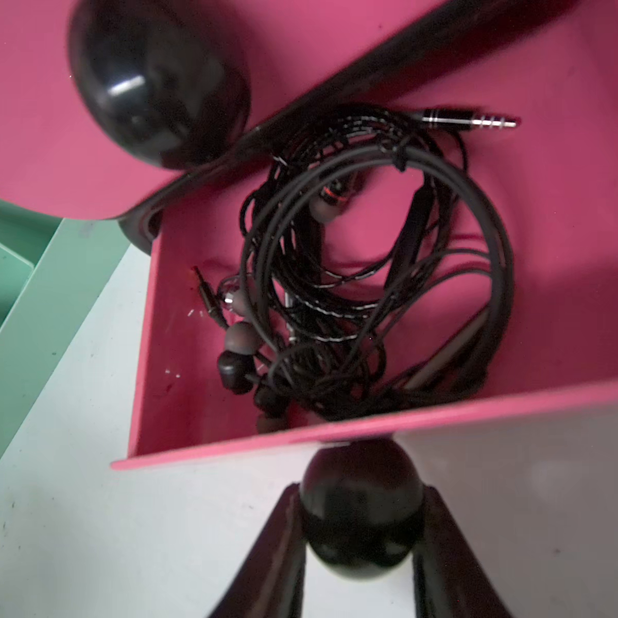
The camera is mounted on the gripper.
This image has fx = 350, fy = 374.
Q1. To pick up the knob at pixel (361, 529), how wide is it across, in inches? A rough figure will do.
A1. 1

